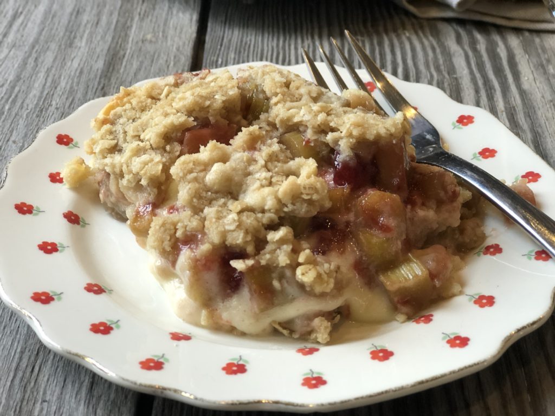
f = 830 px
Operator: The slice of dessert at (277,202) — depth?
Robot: 0.204 m
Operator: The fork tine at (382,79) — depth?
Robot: 0.278 m
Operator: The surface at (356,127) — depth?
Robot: 0.212 m
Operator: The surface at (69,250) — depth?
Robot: 0.227 m
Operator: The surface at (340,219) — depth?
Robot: 0.211 m
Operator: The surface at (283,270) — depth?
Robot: 0.203 m
